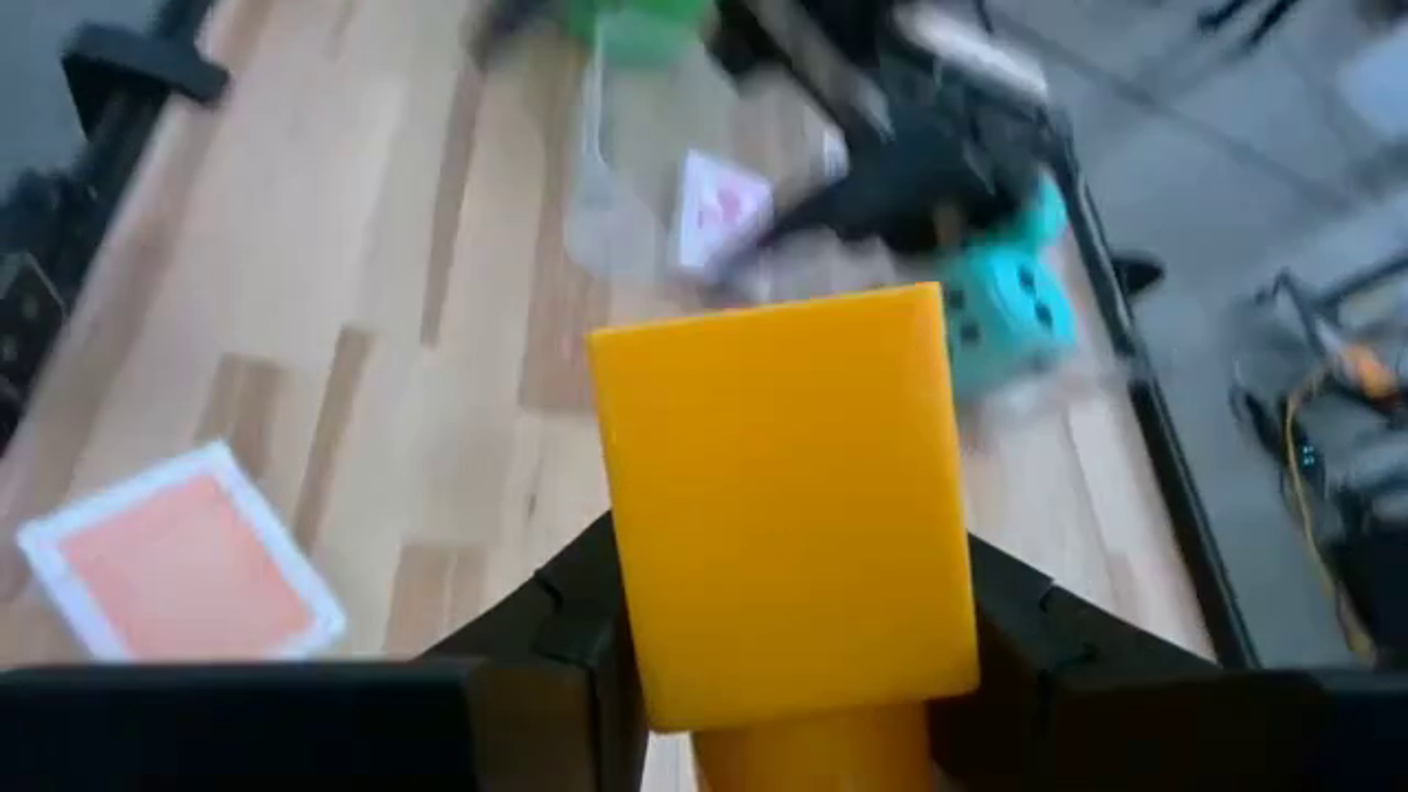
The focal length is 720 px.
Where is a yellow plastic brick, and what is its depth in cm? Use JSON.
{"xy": [790, 496], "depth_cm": 6.7}
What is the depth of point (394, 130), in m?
0.410
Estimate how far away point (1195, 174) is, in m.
3.450
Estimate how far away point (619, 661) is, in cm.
6.8
